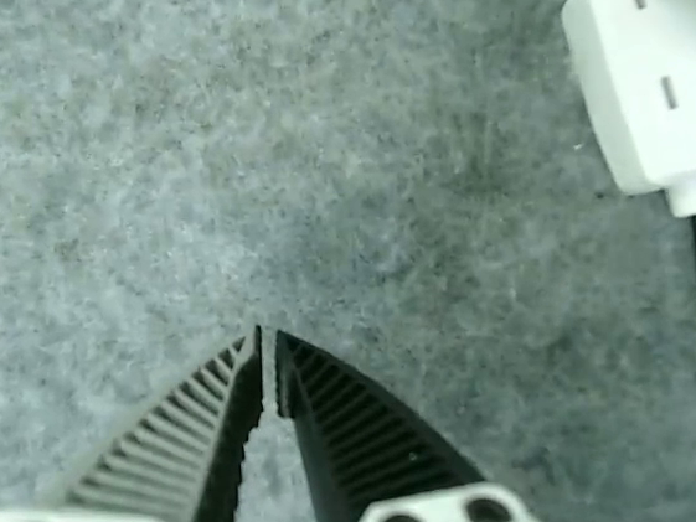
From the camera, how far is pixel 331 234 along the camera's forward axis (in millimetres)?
120

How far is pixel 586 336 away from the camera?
0.122m

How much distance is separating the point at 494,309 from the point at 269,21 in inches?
3.02

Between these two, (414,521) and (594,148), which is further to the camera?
(594,148)

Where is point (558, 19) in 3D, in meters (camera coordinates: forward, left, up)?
(0.116, -0.043, 0.049)

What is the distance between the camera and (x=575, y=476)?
0.123m

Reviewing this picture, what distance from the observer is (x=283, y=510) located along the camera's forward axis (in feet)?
0.400

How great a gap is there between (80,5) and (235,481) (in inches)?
4.04

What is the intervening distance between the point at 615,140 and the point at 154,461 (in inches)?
4.00

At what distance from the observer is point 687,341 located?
123mm

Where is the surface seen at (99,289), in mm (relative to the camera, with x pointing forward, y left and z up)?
(122, 55, -6)

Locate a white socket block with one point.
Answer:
(646, 79)

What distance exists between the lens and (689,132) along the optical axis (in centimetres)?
10.9

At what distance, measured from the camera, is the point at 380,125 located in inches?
4.65

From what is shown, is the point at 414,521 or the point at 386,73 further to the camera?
the point at 386,73

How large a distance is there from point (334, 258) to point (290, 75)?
40mm

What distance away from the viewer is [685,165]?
0.109 meters
